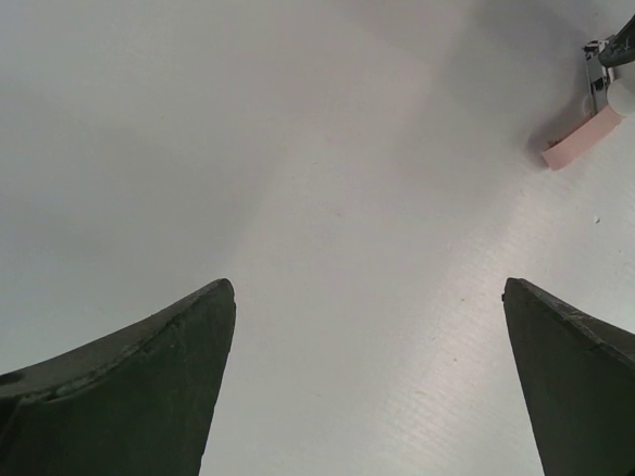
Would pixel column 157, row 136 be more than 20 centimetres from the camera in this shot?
Yes
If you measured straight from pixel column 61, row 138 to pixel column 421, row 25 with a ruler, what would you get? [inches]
8.8 inches
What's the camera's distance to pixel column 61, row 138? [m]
0.264 metres
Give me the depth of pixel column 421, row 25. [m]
0.299 metres
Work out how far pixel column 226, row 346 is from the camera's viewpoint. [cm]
14.6 centimetres
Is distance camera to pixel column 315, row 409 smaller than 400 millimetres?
Yes
